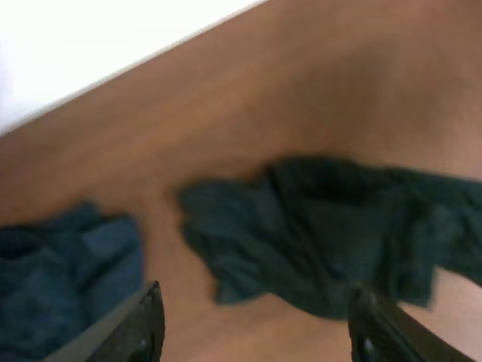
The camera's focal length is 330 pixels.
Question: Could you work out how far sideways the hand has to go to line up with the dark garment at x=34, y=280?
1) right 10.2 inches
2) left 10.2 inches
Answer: 2) left 10.2 inches

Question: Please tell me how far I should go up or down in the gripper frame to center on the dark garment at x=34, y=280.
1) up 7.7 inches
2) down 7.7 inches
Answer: 2) down 7.7 inches

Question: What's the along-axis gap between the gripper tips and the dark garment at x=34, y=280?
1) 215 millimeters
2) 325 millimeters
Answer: 1) 215 millimeters

